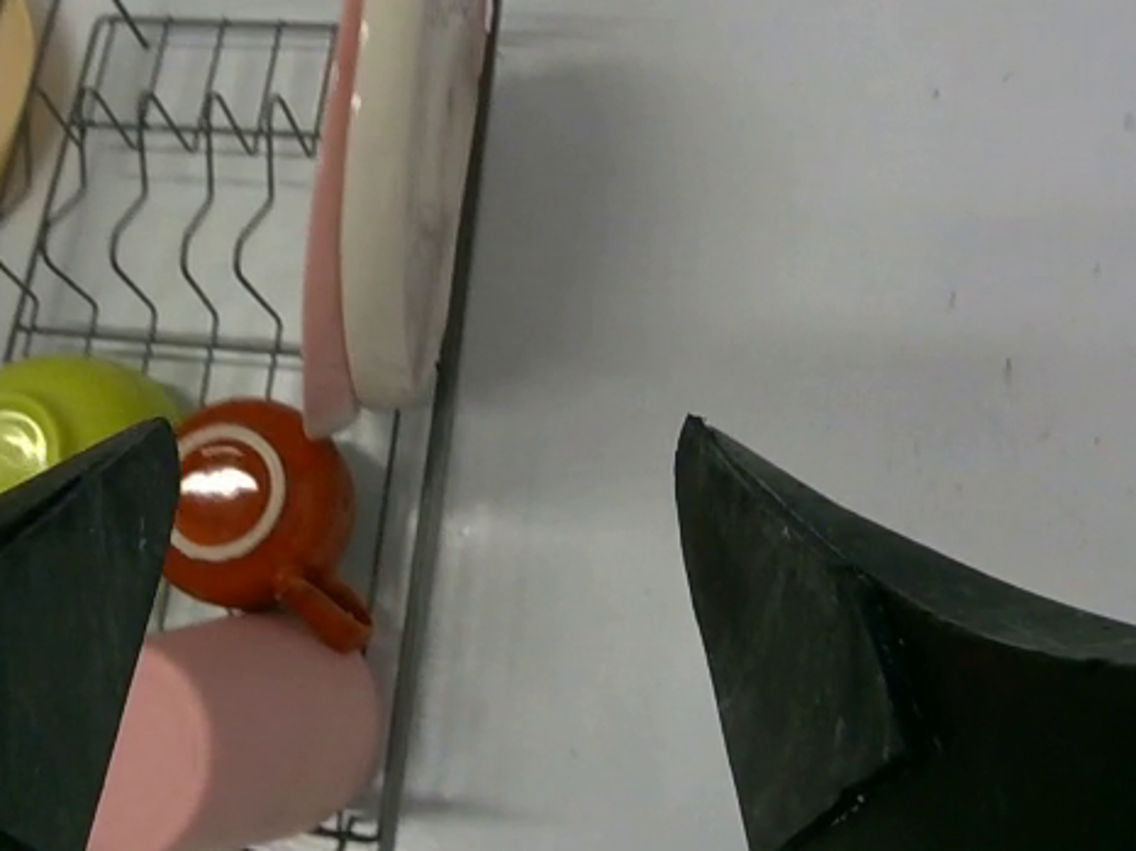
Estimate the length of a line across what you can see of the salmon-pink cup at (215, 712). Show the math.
True size: about 6.7 cm
Edges: (196, 624), (244, 845)
Size in pixels = sqrt((244 - 196)^2 + (845 - 624)^2) = 226 px
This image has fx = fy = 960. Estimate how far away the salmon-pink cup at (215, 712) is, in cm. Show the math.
Depth = focal length * true size / size in pixels = 960 * 6.7 / 226 = 28.5 cm
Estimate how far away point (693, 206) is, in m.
0.447
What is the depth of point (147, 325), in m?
0.467
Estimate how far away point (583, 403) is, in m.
0.427
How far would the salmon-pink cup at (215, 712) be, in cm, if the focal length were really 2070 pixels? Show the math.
Depth = focal length * true size / size in pixels = 2070 * 6.7 / 226 = 61.4 cm
